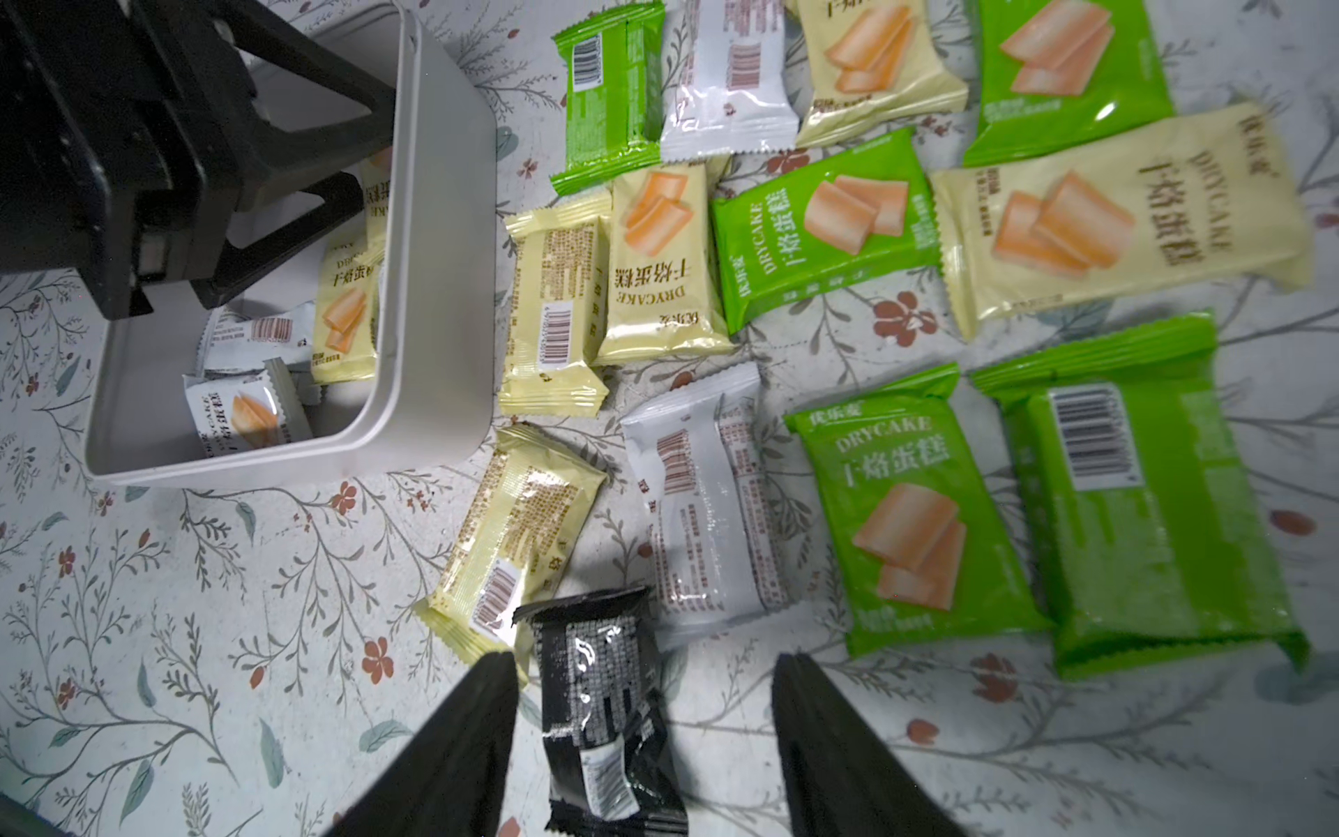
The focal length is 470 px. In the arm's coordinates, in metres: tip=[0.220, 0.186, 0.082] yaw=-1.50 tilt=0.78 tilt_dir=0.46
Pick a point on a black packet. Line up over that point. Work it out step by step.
Black packet: pixel (602, 704)
Spot straight below the gripper: (716, 628)
Offset right in the picture ≈ -0.033 m
Offset up in the picture ≈ -0.021 m
Picture right, in the arm's axes = (cos(yaw), sin(yaw)) = (cos(-1.50), sin(-1.50)) = (0.071, -0.997)
Picture up, in the arm's axes = (-sin(yaw), cos(yaw)) = (0.997, 0.071)
Move = offset right × picture right + offset up × picture up = -0.033 × (0.071, -0.997) + (-0.021) × (0.997, 0.071) = (-0.023, 0.031) m
Goal = tip + move = (0.220, 0.186) + (-0.023, 0.031) = (0.197, 0.217) m
Distance to move = √((-0.023)² + 0.031²) = 0.039 m
Already lined up (within 0.02 m)? 0.039 ≥ 0.02, so no
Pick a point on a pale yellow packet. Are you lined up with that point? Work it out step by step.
Pale yellow packet: pixel (1169, 204)
Spot straight below the gripper: (716, 628)
Offset right in the picture ≈ 0.131 m
Offset up in the picture ≈ 0.110 m
Picture right, in the arm's axes = (cos(yaw), sin(yaw)) = (cos(-1.50), sin(-1.50)) = (0.071, -0.997)
Picture up, in the arm's axes = (-sin(yaw), cos(yaw)) = (0.997, 0.071)
Move = offset right × picture right + offset up × picture up = 0.131 × (0.071, -0.997) + 0.110 × (0.997, 0.071) = (0.119, -0.123) m
Goal = tip + move = (0.220, 0.186) + (0.119, -0.123) = (0.339, 0.063) m
Distance to move = √(0.119² + (-0.123)²) = 0.171 m
Lined up (within 0.02 m)? 0.171 ≥ 0.02, so no
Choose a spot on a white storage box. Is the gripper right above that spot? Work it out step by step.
White storage box: pixel (411, 416)
Spot straight below the gripper: (716, 628)
Offset right in the picture ≈ -0.106 m
Offset up in the picture ≈ 0.065 m
Picture right, in the arm's axes = (cos(yaw), sin(yaw)) = (cos(-1.50), sin(-1.50)) = (0.071, -0.997)
Picture up, in the arm's axes = (-sin(yaw), cos(yaw)) = (0.997, 0.071)
Move = offset right × picture right + offset up × picture up = -0.106 × (0.071, -0.997) + 0.065 × (0.997, 0.071) = (0.057, 0.110) m
Goal = tip + move = (0.220, 0.186) + (0.057, 0.110) = (0.277, 0.296) m
Distance to move = √(0.057² + 0.110²) = 0.124 m
Lined up (within 0.02 m)? 0.124 ≥ 0.02, so no
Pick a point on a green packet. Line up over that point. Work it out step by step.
Green packet: pixel (1160, 570)
Spot straight below the gripper: (716, 628)
Offset right in the picture ≈ 0.113 m
Offset up in the picture ≈ 0.019 m
Picture right, in the arm's axes = (cos(yaw), sin(yaw)) = (cos(-1.50), sin(-1.50)) = (0.071, -0.997)
Picture up, in the arm's axes = (-sin(yaw), cos(yaw)) = (0.997, 0.071)
Move = offset right × picture right + offset up × picture up = 0.113 × (0.071, -0.997) + 0.019 × (0.997, 0.071) = (0.027, -0.111) m
Goal = tip + move = (0.220, 0.186) + (0.027, -0.111) = (0.247, 0.075) m
Distance to move = √(0.027² + (-0.111)²) = 0.114 m
Already lined up (within 0.02 m)? 0.114 ≥ 0.02, so no
